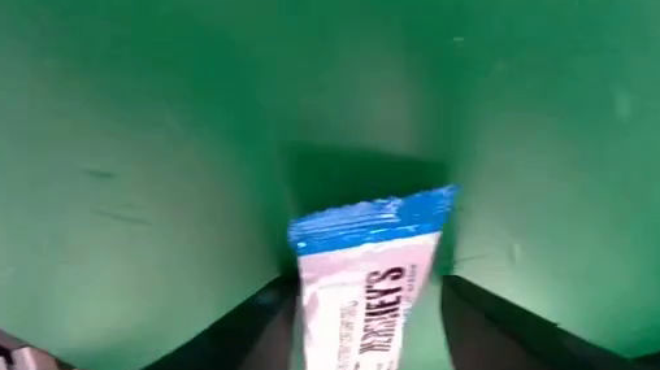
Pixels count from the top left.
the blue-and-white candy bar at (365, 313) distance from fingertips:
0.8 cm.
